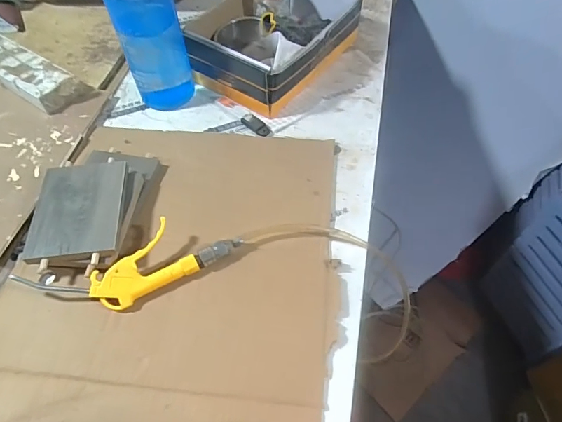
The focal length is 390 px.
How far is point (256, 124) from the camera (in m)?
0.685
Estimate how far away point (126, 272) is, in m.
0.504
